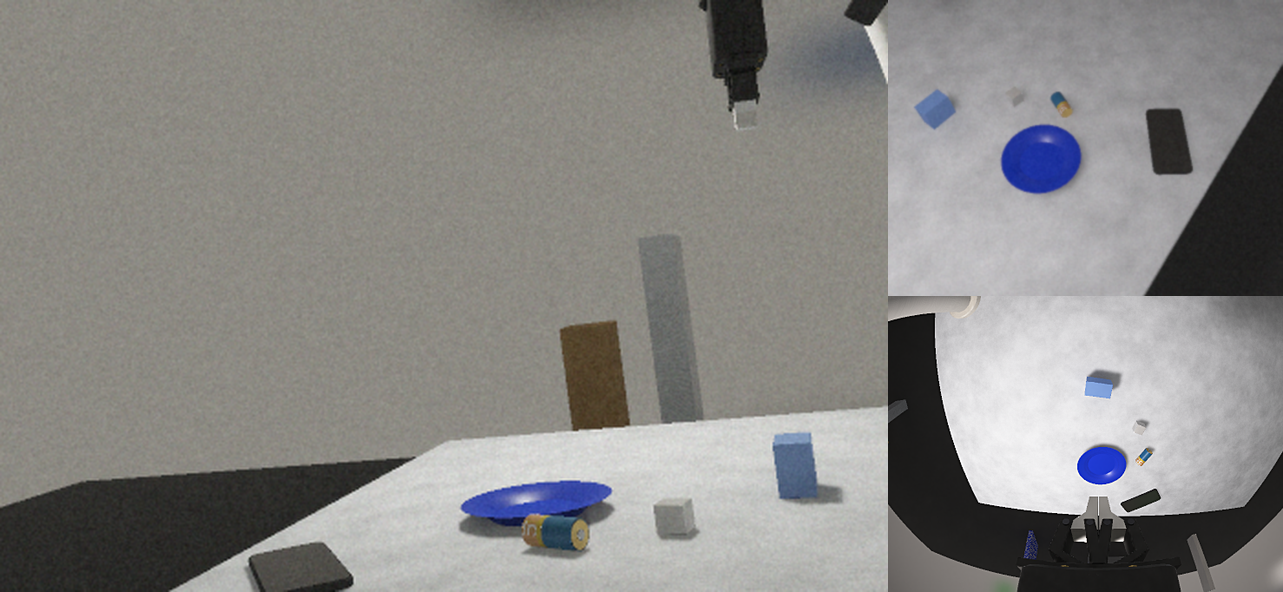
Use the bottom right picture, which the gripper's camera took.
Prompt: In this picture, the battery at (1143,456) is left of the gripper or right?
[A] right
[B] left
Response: [A]

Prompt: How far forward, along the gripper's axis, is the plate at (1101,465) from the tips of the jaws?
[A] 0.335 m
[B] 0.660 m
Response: [A]

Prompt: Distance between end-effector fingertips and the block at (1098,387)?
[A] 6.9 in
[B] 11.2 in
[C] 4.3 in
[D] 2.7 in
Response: [B]

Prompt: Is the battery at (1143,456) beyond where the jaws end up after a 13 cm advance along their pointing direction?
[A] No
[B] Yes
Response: [B]

